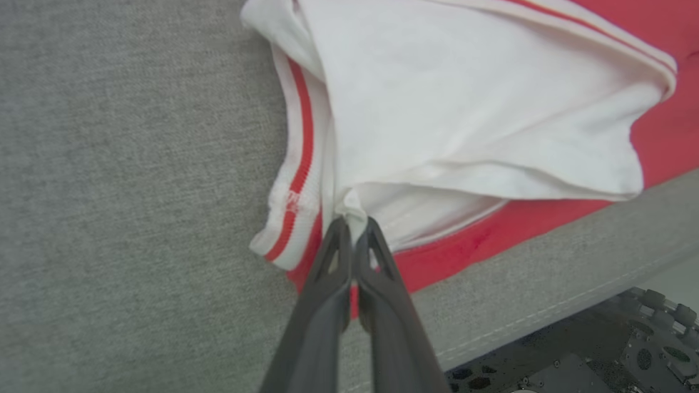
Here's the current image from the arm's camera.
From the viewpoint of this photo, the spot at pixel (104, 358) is 98 mm away.
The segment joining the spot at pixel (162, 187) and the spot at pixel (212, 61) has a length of 43 mm.
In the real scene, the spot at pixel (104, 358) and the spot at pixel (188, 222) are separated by 47 mm, point to point.
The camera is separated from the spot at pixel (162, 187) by 104 mm.
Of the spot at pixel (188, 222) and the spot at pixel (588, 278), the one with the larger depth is the spot at pixel (588, 278).
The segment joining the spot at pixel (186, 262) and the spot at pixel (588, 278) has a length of 167 mm.
